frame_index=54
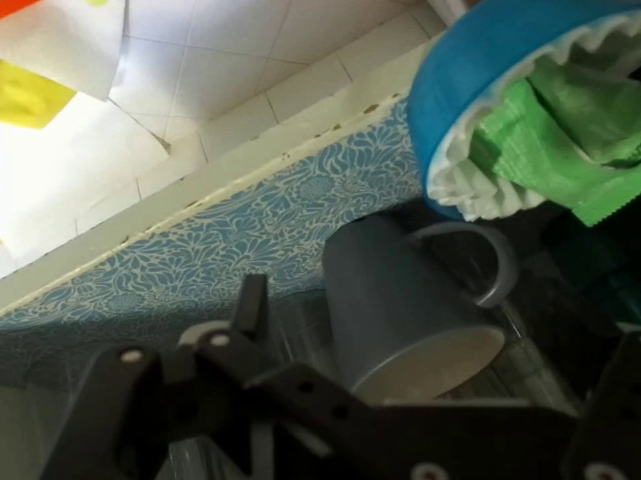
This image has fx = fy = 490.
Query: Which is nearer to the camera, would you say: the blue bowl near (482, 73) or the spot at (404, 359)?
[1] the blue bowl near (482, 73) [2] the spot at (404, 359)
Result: 1
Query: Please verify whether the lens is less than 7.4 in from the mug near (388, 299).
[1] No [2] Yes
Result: 1
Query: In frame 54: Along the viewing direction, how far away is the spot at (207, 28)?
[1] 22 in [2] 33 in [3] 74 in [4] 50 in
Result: 1
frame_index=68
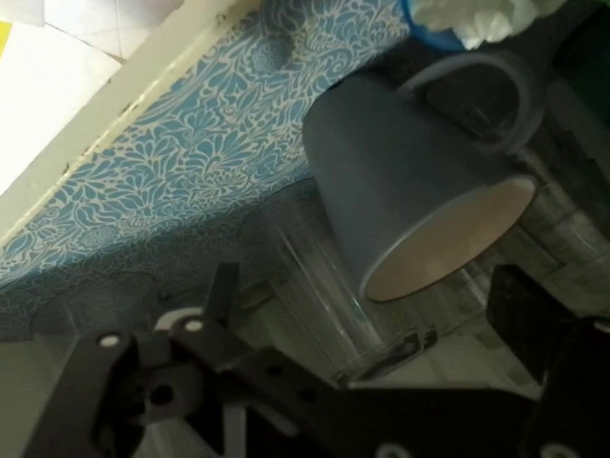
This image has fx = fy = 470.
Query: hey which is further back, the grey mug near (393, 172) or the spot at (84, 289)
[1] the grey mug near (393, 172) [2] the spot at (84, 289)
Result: 2
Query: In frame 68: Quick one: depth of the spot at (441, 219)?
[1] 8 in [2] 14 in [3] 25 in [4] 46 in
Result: 1
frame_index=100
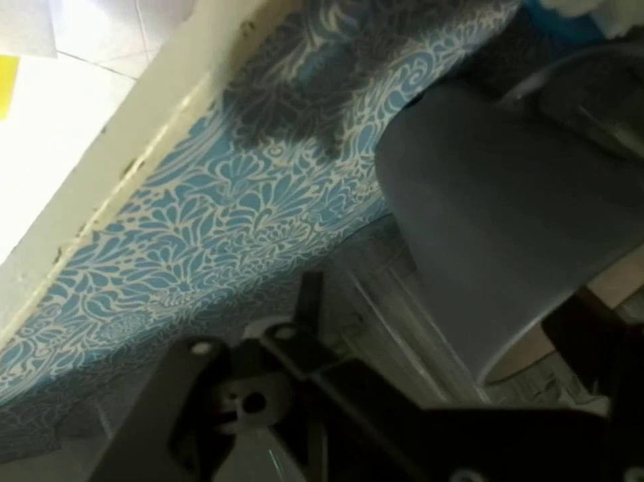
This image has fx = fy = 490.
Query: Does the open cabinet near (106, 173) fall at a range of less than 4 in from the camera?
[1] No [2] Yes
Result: 1
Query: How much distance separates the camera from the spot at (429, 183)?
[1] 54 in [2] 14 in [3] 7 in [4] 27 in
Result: 3
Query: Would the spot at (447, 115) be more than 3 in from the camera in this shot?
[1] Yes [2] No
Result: 1
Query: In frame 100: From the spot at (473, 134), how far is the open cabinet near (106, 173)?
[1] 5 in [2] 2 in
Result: 1
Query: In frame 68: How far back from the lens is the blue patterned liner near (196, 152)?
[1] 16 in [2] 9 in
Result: 2
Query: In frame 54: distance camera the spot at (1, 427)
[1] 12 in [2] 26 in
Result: 1
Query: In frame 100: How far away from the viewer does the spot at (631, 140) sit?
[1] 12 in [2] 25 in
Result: 1
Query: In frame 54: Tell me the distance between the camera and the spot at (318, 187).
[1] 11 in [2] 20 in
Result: 1
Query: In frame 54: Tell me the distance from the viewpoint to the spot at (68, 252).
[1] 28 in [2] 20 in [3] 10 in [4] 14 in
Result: 3
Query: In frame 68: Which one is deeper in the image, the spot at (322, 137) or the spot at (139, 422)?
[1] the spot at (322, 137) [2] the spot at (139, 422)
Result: 1
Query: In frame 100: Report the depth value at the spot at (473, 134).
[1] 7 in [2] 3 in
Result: 1
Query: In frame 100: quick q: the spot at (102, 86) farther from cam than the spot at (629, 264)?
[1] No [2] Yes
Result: 2
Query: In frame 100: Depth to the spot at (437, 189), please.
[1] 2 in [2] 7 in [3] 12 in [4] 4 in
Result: 2
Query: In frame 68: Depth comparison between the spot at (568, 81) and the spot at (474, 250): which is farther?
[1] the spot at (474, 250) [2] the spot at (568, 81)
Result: 2
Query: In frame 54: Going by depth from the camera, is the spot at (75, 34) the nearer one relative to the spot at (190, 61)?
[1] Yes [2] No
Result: 1
